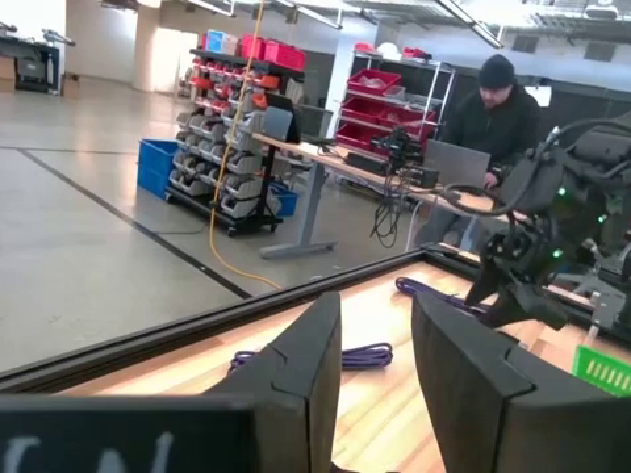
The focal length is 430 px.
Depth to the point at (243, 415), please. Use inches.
About 1.4 in
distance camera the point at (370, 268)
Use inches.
About 26.6 in
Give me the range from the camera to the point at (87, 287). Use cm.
About 214.7 cm
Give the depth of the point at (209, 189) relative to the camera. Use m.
About 3.395 m
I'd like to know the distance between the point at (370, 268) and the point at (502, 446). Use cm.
About 62.0 cm
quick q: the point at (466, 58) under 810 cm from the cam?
Yes
